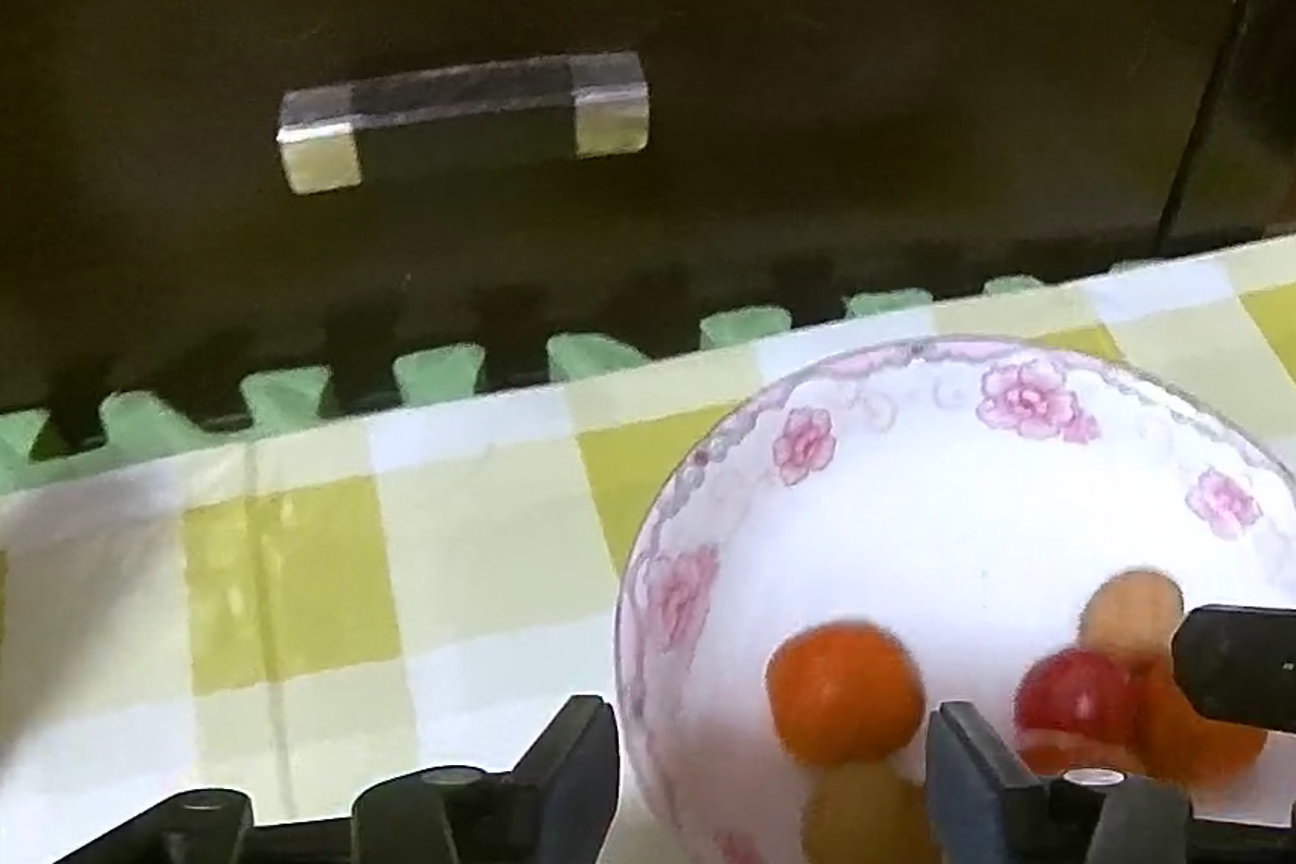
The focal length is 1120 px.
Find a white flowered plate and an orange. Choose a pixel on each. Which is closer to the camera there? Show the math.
White flowered plate: pixel (952, 493), depth ≈ 28.9 cm
Orange: pixel (844, 689), depth ≈ 22.6 cm
Compare the depths: 22.6 < 28.9
Closer to the camera: orange
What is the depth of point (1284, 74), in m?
0.32
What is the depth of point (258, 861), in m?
0.09
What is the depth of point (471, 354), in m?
0.32
